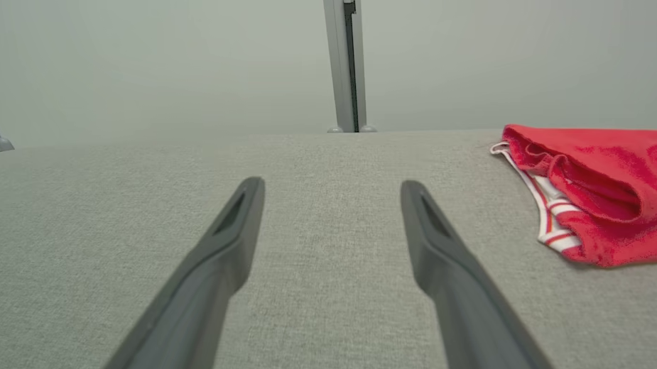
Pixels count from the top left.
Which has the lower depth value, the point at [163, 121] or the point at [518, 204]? point at [518, 204]
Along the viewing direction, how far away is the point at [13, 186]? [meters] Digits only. 0.419
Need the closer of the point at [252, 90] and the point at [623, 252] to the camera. point at [623, 252]
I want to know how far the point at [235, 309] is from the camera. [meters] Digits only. 0.225
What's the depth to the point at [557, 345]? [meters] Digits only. 0.184
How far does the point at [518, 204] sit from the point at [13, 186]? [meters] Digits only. 0.559
